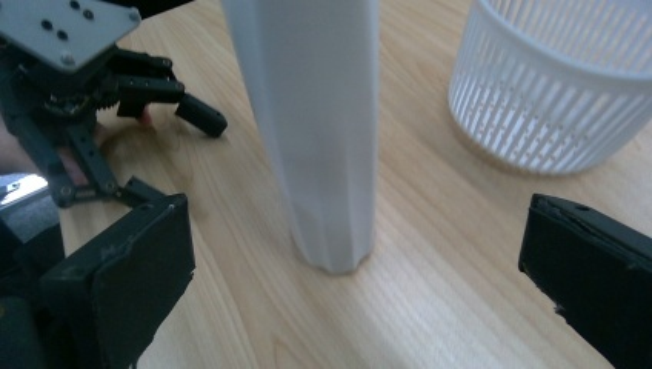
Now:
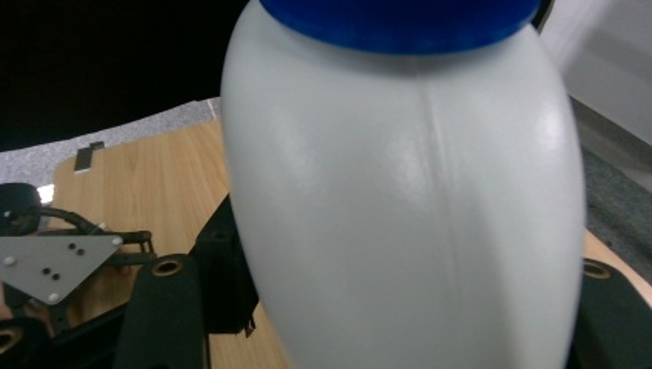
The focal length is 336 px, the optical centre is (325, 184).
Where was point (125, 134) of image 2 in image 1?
hidden
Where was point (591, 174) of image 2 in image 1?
hidden
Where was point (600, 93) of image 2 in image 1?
out of view
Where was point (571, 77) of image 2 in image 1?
out of view
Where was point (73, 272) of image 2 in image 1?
[83, 38]
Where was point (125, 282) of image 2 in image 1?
[151, 141]
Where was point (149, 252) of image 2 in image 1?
[175, 83]
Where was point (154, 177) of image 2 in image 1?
[156, 52]
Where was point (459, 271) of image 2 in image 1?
out of view
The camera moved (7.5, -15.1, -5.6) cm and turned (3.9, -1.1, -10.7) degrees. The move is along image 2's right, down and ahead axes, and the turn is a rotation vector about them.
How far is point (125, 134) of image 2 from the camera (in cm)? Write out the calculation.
Same point in image 1: hidden, so can't triangulate
Depth: about 141.7 cm
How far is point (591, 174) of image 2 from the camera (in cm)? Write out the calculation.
Same point in image 1: hidden, so can't triangulate
Depth: about 124.8 cm
